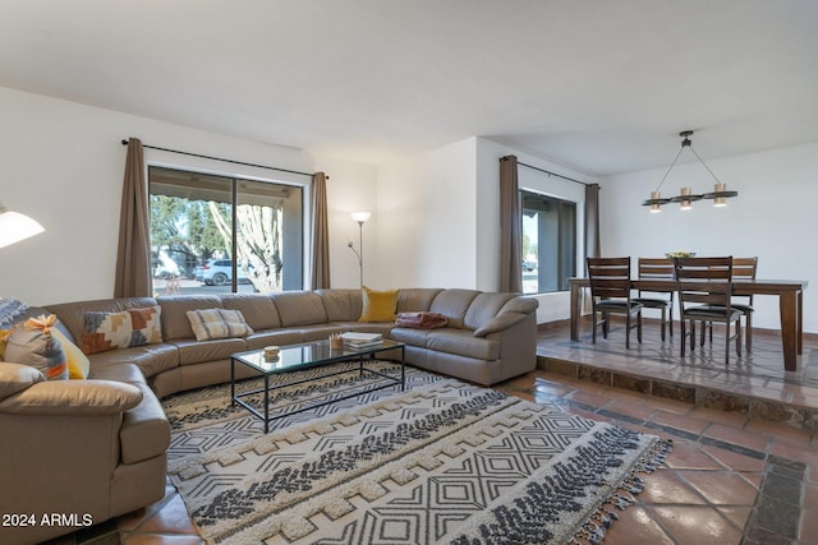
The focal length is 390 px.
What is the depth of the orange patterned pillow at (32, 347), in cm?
176.5
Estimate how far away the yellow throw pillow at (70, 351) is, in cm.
216.8
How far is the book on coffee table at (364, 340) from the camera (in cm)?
338.5
